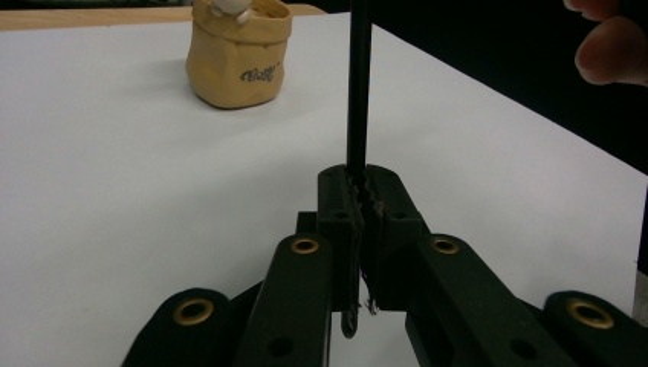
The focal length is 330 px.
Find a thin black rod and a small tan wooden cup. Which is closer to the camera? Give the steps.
Thin black rod: at (361, 22), depth ≈ 9.3 cm
Small tan wooden cup: at (237, 51), depth ≈ 24.7 cm
Compare the depths: 9.3 < 24.7
Answer: thin black rod
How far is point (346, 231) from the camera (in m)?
0.08
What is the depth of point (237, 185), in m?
0.22
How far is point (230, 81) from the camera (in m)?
0.26
